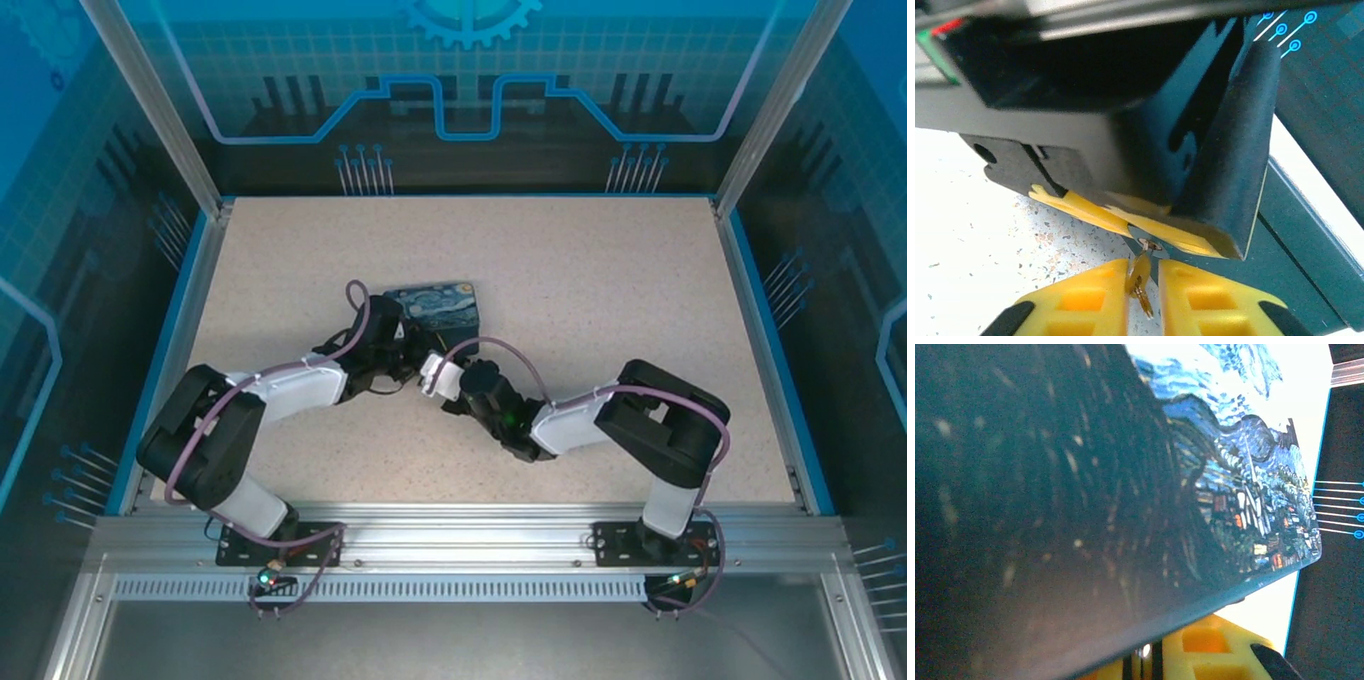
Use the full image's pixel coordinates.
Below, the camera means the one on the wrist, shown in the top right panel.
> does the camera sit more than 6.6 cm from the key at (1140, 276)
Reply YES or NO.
YES.
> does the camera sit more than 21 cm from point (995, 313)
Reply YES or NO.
NO.
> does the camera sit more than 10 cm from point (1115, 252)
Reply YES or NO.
YES.
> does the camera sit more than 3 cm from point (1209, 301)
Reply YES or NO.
YES.
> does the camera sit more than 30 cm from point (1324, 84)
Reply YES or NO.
YES.
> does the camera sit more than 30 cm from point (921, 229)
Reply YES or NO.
NO.
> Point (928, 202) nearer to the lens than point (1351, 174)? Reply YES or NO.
YES.
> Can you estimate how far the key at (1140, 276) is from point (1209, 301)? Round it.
3 cm.
